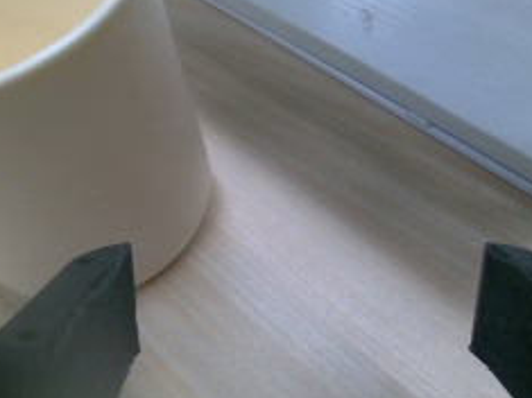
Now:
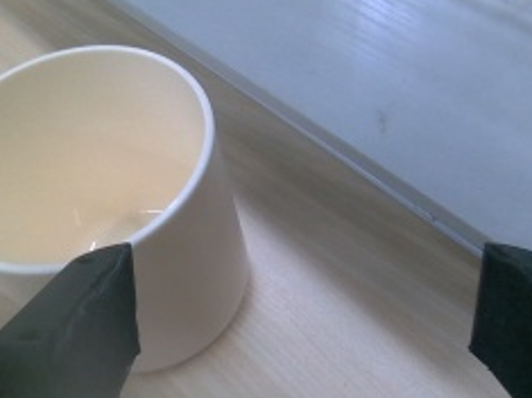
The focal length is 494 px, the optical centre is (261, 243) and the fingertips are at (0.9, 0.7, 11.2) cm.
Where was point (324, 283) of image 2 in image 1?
[302, 200]
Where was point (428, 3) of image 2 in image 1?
out of view
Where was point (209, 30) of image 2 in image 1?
out of view
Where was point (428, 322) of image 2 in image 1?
[425, 239]
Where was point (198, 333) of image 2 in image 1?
[147, 258]
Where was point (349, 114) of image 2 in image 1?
[328, 13]
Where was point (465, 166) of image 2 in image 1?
[465, 63]
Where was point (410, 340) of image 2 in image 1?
[405, 260]
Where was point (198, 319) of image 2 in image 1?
[147, 243]
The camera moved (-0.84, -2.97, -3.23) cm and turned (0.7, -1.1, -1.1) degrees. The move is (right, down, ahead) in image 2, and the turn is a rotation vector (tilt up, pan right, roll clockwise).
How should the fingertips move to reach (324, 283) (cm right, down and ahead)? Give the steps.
Same point in image 1: (302, 200)
Lens distortion: small
Without the rotation = (302, 200) rotated by (-0.7, 1.1, 1.1) degrees = (312, 207)
Shift in y = 207 - 283 = -76 px
Pixels from centre = 207 - 243 = -36 px
Depth = (focal length * move down - pixels from centre * move ahead) / shift = (494 * (-2.97) - (-36) * (-3.23)) / (-76) = (-1467.18 - 116.28) / (-76) = -1583.46 / (-76) = 20.8 cm
Right of the camera = (x - centre x) * depth / focal length = (324 - 261) * 20.8 / 494 = 2.7 cm
Down from the camera = (y - centre y) * depth / focal length = (283 - 243) * 20.8 / 494 = 1.7 cm
Offset = (right, down, depth) - fingertips = (2.7, 1.7, 20.8) - (0.9, 0.7, 11.2) = (1.8, 1.0, 9.6) cm
Would the fingertips close on that exact spot? no
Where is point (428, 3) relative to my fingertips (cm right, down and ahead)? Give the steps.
Same point in image 1: out of view, so can't triangulate
Depth by eye: about 27.0 cm
Right of the camera: about 9.2 cm
Down from the camera: about -13.3 cm
Offset = (right, down, depth) - fingertips = (9.2, -13.3, 27.0) - (0.9, 0.7, 11.2) = (8.3, -14.0, 15.8) cm
Would the fingertips close on that exact spot? no
